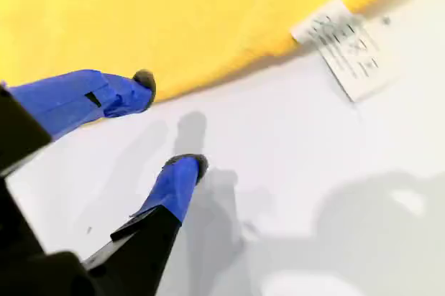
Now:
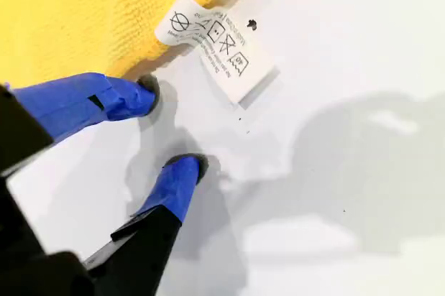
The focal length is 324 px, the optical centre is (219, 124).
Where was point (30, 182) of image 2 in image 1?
[96, 166]
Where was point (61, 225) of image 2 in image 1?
[122, 212]
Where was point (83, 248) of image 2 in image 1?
hidden
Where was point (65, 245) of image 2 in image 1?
hidden
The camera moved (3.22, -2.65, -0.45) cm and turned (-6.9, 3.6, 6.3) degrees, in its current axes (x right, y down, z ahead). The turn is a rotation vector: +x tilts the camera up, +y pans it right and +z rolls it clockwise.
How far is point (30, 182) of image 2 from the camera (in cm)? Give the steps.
Same point in image 1: (96, 166)
Lens distortion: small
Corrected for the turn = (96, 166) rotated by (6.9, -3.6, -6.3) degrees = (77, 142)
Parallax in x = 77 - 30 = 47 px
Pixels from centre = 77 - 219 = -142 px
Depth = (focal length * move right - pixels from centre * move ahead) / parallax = (324 * 3.22 - (-142) * (-0.45)) / 47 = (1043.28 - 63.9) / 47 = 979.38 / 47 = 20.8 cm
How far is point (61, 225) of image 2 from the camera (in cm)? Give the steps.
Same point in image 1: (122, 212)
Lens distortion: small
Corrected for the turn = (122, 212) rotated by (6.9, -3.6, -6.3) degrees = (110, 184)
Parallax in x = 110 - 61 = 49 px
Pixels from centre = 110 - 219 = -109 px
Depth = (focal length * move right - pixels from centre * move ahead) / parallax = (324 * 3.22 - (-109) * (-0.45)) / 49 = (1043.28 - 49.05) / 49 = 994.23 / 49 = 20.3 cm
